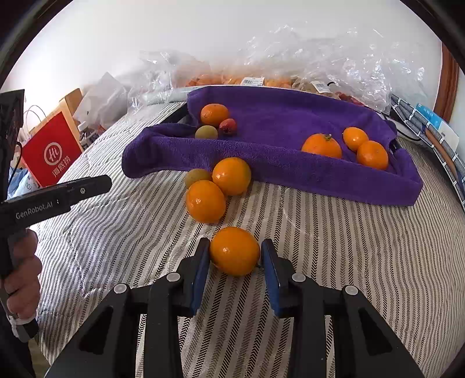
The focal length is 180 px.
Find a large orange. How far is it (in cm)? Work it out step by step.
Location: (234, 251)
Opposite edges: (211, 241), (257, 261)
Apparent size = sqrt((257 - 211)^2 + (261 - 241)^2) = 50 px
Physical size ≈ 3.1 cm
Distance = focal length * physical size / apparent size = 180 * 3.1 / 50 = 11.2 cm
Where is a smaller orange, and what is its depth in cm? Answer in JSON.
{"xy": [354, 137], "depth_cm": 17.6}
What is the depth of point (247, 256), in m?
0.103
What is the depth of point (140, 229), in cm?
14.5
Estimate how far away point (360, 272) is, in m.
0.105
